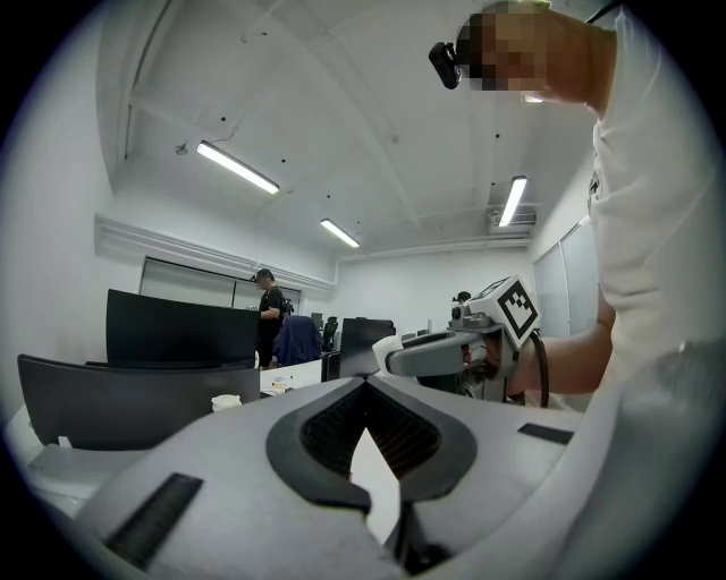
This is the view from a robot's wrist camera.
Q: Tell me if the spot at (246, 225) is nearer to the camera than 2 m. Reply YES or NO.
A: NO.
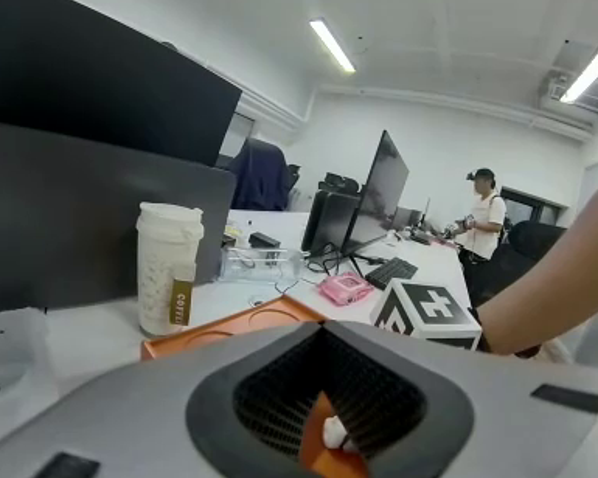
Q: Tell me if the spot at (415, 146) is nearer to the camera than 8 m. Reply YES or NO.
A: YES.
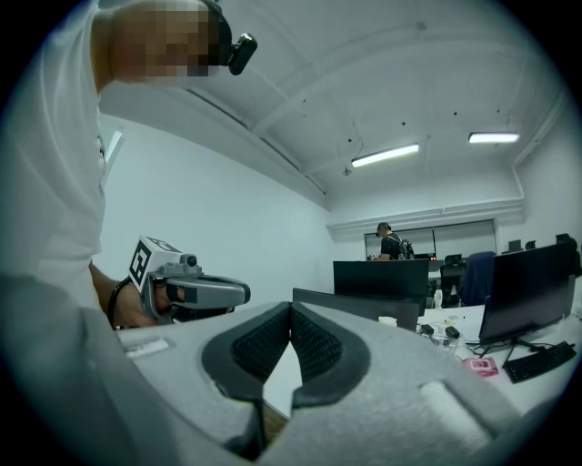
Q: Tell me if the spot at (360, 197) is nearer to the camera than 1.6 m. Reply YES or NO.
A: NO.
